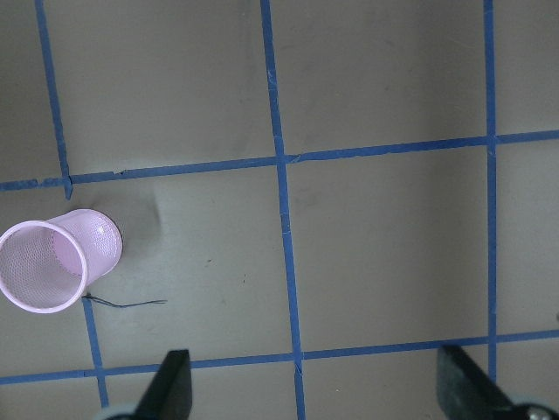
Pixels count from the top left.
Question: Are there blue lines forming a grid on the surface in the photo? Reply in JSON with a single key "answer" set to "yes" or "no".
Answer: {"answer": "yes"}

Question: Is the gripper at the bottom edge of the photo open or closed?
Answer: The gripper is open.

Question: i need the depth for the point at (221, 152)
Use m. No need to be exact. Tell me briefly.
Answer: Roughly 0.46 m.

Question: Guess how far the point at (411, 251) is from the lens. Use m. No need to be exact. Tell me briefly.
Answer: Roughly 0.48 m.

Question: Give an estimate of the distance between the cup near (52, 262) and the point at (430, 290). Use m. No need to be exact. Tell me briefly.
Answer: Estimated: 0.44 m.

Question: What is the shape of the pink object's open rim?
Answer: Round, like a circle

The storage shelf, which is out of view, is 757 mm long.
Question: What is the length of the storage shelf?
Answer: 757 mm

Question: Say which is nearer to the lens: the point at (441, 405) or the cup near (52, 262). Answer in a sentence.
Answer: The point at (441, 405) is closer.

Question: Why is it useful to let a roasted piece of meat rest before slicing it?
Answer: Resting helps the meat keep more of its juices when it is cut.

